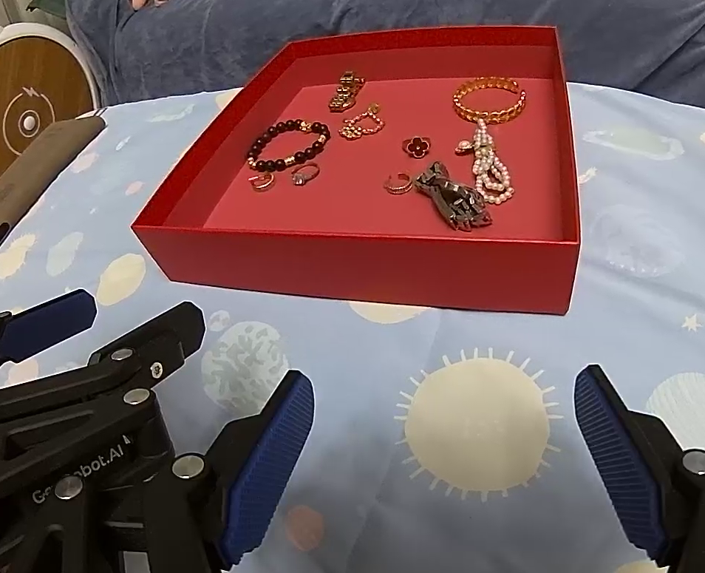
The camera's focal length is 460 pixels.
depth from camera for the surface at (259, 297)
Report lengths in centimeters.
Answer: Around 25.3 cm.
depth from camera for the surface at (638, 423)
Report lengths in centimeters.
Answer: Around 7.5 cm.
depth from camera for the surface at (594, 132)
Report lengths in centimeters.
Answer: Around 26.8 cm.
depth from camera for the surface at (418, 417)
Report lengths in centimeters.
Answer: Around 18.9 cm.
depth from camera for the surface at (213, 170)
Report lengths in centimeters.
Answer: Around 31.0 cm.
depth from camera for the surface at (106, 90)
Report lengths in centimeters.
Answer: Around 106.6 cm.
